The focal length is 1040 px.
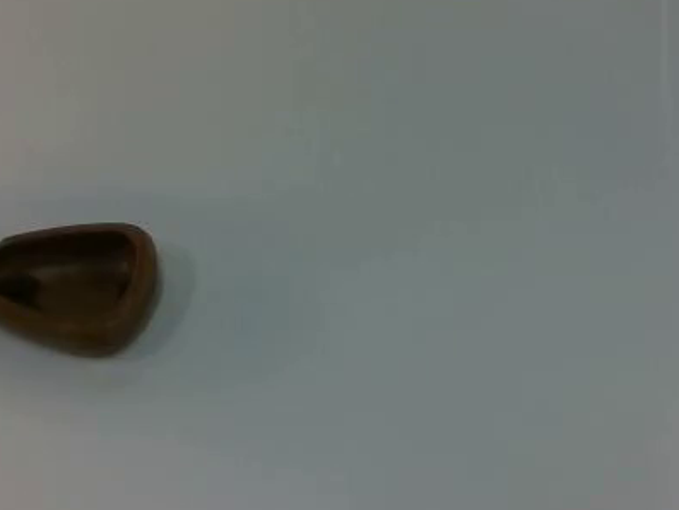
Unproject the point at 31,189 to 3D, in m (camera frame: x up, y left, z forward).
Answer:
(0.036, 0.169, 0.586)

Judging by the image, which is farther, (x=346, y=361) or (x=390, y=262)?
(x=390, y=262)

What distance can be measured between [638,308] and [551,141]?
5.16 inches

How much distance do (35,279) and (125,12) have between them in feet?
0.815

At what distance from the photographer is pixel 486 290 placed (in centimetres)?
51.8

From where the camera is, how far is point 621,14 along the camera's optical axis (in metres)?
0.680

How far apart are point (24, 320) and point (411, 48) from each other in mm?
303

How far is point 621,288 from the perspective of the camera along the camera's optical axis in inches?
20.23

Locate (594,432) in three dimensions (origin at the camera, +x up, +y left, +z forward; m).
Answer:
(-0.078, -0.113, 0.454)

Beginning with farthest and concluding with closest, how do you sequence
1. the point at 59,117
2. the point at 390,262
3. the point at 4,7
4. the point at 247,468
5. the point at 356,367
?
the point at 4,7 > the point at 59,117 > the point at 390,262 > the point at 356,367 > the point at 247,468

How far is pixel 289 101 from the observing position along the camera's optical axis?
2.074ft

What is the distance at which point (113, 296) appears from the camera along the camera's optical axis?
20.43 inches

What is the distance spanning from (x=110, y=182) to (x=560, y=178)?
24.8cm

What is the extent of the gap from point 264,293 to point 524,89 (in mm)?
218

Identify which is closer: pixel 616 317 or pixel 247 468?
pixel 247 468

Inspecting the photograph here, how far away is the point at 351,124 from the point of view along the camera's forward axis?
614 millimetres

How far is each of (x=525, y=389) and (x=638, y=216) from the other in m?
0.133

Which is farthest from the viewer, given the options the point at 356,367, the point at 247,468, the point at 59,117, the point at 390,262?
the point at 59,117

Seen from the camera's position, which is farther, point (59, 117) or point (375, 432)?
point (59, 117)

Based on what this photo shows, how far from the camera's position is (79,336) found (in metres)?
0.484

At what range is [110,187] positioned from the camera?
1.916 ft

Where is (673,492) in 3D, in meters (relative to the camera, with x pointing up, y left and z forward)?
(-0.100, -0.140, 0.431)

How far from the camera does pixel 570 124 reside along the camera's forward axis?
23.85 inches
